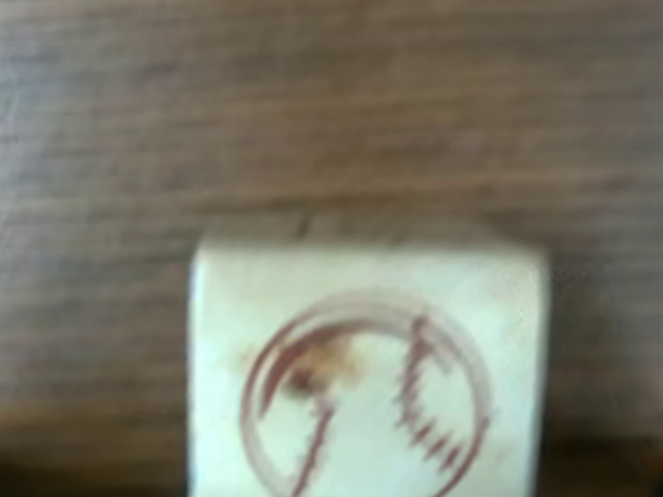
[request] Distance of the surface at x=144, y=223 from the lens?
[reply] ~0.093 m
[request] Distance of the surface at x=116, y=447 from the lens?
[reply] ~0.098 m
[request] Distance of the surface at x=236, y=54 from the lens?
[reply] ~0.090 m
